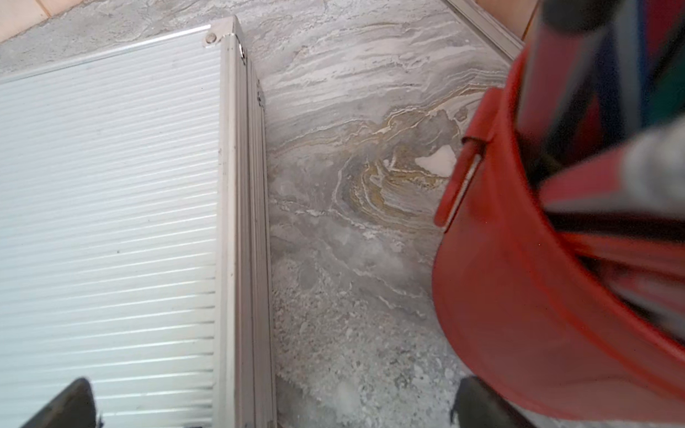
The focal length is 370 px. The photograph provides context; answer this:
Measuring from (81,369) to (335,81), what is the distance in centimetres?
21.6

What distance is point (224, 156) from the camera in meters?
0.165

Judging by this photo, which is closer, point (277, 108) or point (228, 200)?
point (228, 200)

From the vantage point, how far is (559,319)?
0.098 meters

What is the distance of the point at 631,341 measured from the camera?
0.274 ft

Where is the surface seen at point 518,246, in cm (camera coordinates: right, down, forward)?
(4.1, 0.7, 9.8)

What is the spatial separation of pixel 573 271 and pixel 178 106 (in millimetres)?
175

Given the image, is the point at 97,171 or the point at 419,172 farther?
the point at 419,172

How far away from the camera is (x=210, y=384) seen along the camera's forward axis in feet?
0.415

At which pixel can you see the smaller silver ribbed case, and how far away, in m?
(47, 234), 0.156 m

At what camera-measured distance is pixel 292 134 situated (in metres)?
0.244

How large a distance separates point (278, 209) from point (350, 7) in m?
0.173

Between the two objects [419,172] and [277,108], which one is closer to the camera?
[419,172]

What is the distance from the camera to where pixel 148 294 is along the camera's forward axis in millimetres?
141

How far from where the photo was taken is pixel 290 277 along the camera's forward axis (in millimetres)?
204

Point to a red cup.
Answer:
(544, 321)

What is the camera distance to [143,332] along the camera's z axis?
13.5 centimetres

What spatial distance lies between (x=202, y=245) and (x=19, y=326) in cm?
8.5

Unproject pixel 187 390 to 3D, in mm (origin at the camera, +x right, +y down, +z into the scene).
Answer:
(-55, 57, 126)
